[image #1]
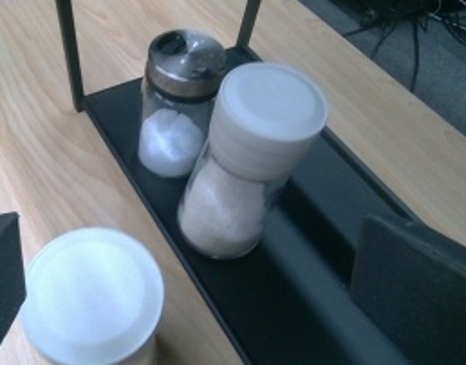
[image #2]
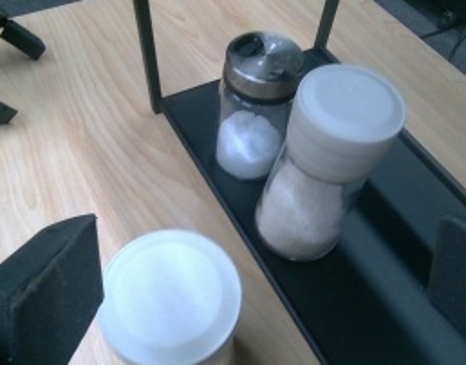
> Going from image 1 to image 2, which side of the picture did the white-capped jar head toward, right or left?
right
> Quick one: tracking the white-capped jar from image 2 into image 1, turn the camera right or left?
left
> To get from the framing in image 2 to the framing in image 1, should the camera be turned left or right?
right
